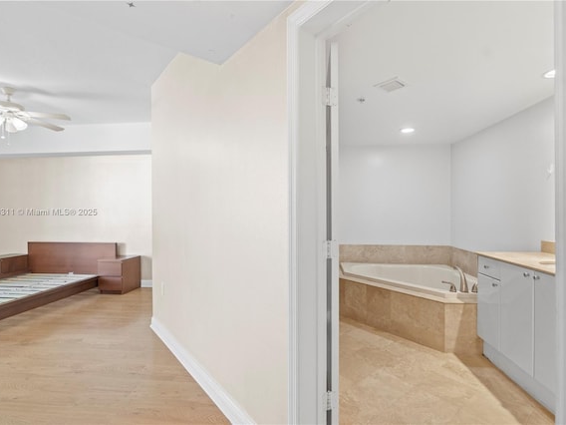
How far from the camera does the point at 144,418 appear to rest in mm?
2039

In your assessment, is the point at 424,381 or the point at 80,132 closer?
the point at 424,381

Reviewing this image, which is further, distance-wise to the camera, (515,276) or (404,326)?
(404,326)

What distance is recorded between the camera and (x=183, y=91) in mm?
2832

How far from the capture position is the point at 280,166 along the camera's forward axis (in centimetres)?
163

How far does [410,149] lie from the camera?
4940mm

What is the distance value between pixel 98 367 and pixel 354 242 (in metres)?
3.62

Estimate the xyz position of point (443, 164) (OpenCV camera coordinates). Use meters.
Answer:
(2.37, -0.71, 4.84)

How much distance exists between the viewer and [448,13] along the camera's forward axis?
5.46ft

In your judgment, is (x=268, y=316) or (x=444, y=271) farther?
(x=444, y=271)

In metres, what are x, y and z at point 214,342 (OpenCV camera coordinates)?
(-0.47, 0.90, 2.28)

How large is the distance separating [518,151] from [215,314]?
3250mm

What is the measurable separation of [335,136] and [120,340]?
2.99 metres

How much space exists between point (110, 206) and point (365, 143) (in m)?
4.69

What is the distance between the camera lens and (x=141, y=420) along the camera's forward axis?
202cm

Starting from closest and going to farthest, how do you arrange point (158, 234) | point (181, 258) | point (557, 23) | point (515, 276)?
point (557, 23)
point (515, 276)
point (181, 258)
point (158, 234)

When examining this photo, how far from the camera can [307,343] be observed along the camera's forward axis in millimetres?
1549

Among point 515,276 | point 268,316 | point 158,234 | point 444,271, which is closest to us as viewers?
point 268,316

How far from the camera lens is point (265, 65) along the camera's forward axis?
175 centimetres

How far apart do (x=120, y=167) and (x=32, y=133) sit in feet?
4.68

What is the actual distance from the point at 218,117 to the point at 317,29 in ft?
3.24

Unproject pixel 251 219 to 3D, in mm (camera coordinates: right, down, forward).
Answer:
(-177, 42, 1876)

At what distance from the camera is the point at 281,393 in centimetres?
162
